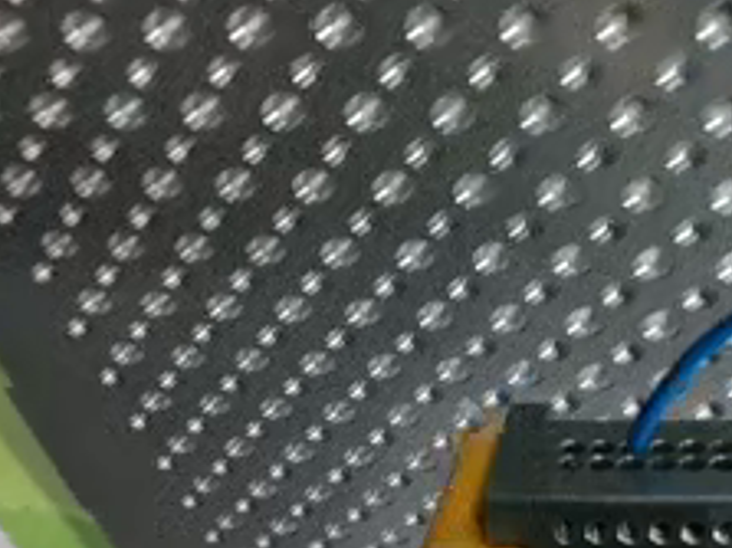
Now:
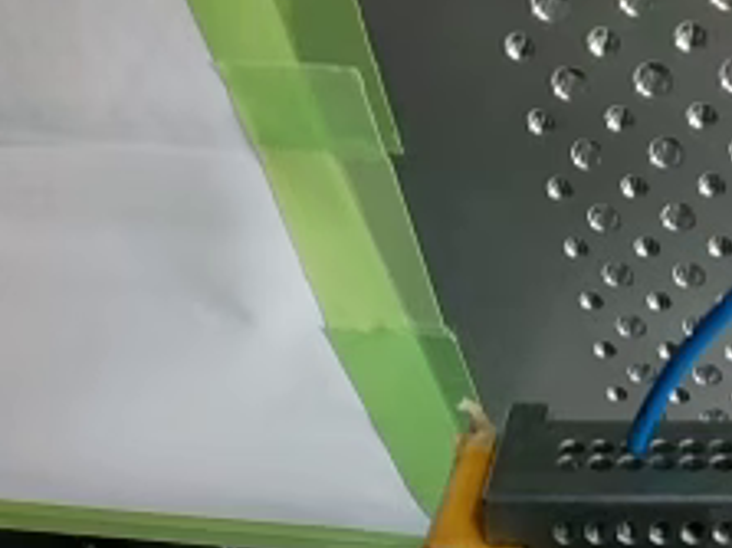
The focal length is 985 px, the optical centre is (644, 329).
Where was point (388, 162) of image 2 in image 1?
[1, 392]
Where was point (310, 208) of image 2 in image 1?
out of view
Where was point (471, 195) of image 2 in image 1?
[72, 420]
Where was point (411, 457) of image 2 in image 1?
out of view
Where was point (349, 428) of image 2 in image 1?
out of view
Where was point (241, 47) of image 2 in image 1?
out of view
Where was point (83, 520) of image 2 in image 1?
out of view
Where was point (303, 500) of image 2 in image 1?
out of view
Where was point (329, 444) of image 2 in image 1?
out of view
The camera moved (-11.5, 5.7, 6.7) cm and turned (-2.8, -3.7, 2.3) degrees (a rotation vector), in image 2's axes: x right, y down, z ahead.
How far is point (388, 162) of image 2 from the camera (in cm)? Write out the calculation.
Match in image 1: (1, 392)
Lens distortion: small
Corrected for the turn = (1, 392) rotated by (2.8, 3.7, -2.3) degrees = (92, 366)
Parallax in x = 92 - 388 = -296 px
Pixels from centre = 92 - 644 = -552 px
Depth = (focal length * move right - pixels from centre * move ahead) / parallax = (985 * (-11.5) - (-552) * 6.7) / (-296) = (-11327.5 - (-3698.4)) / (-296) = -7629.1 / (-296) = 25.8 cm
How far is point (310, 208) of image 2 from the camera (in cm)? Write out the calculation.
Match in image 1: out of view, so can't triangulate
Depth by eye ≈ 28.0 cm
